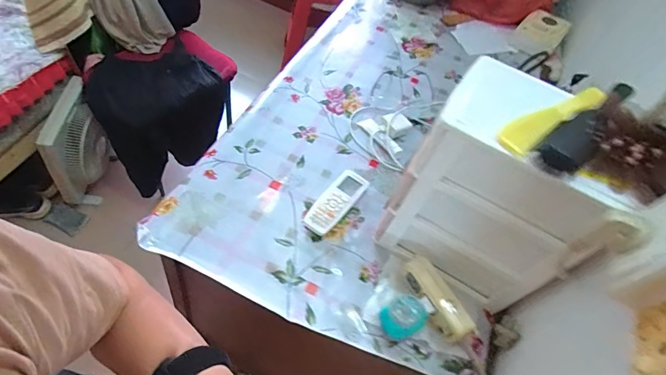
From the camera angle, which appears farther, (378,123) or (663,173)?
(378,123)

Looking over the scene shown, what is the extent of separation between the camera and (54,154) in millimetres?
1304

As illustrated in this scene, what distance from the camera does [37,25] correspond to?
3.676 feet

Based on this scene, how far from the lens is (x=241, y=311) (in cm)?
94.3

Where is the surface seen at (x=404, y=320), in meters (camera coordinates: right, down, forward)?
(0.096, 0.184, 0.573)

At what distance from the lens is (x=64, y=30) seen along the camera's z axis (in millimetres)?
1151

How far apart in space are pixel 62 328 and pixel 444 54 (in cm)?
112.6

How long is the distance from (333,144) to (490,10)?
0.73m

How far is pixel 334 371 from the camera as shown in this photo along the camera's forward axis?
989mm

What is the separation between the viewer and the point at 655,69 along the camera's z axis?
0.70m

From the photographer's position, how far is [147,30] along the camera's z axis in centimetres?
132.1

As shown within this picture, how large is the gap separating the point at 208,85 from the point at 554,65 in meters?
1.04

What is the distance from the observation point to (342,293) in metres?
0.67

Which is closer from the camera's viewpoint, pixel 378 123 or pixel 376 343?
pixel 376 343

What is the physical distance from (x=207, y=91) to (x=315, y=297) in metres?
0.97

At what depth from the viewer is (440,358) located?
2.088 feet

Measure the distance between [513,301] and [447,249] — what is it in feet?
0.40

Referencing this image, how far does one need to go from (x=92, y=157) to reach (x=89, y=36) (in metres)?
0.42

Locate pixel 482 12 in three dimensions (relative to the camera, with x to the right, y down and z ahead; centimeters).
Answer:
(42.7, -50.8, 126.5)

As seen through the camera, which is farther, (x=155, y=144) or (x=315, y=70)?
(x=155, y=144)

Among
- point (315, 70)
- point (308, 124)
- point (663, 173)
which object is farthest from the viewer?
point (315, 70)

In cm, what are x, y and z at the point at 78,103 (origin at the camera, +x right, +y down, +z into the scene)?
(-84.6, -28.0, 128.7)

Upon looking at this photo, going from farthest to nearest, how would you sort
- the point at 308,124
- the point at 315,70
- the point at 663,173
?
the point at 315,70
the point at 308,124
the point at 663,173
